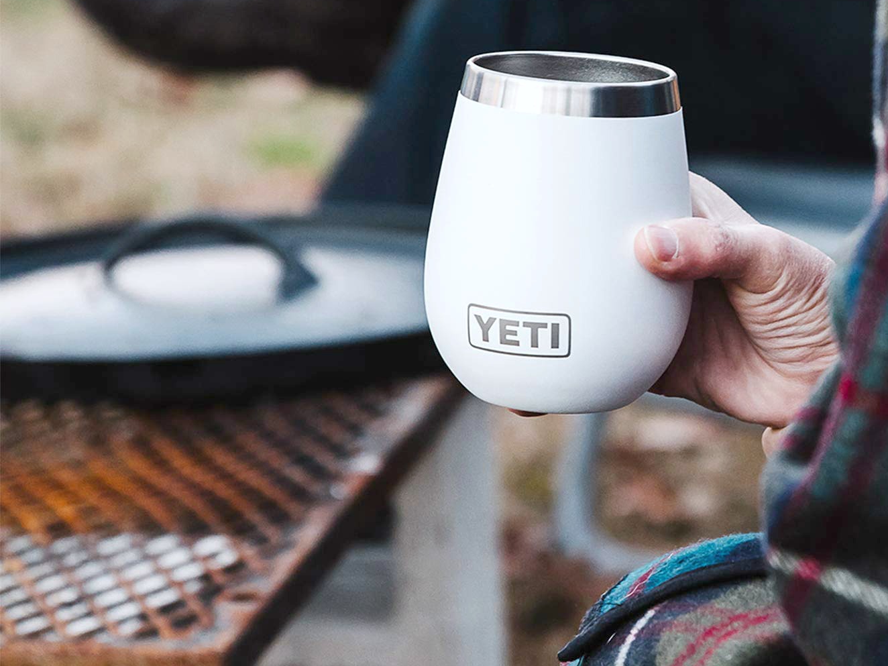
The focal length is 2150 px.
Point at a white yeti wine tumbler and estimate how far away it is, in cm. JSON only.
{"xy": [555, 229], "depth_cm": 70.1}
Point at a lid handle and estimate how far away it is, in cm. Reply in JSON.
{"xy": [212, 227], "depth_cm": 115.0}
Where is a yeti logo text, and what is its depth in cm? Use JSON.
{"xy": [518, 332], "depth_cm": 71.6}
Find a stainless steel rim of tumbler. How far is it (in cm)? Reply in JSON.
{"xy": [571, 83], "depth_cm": 70.2}
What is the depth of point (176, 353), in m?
1.02
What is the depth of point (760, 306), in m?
0.78
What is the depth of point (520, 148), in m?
0.70
